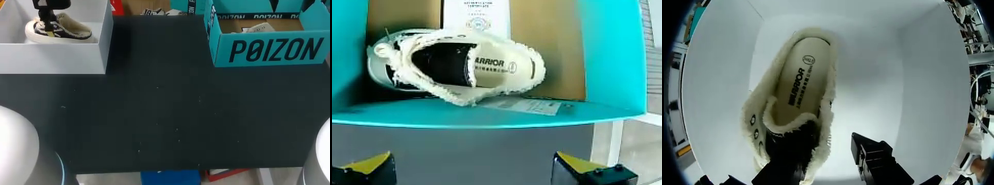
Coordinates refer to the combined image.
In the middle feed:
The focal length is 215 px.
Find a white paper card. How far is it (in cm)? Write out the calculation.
Location: (477, 7)
Endpoints: (444, 9), (509, 9)
Apparent span = 509 − 444 = 65 px
Real span ≈ 11.0 cm
Distance = focal length × real span / apparent span = 215 × 11.0 / 65 = 36.4 cm
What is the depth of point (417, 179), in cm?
35.0
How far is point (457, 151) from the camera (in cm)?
35.0
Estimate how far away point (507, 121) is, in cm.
20.2
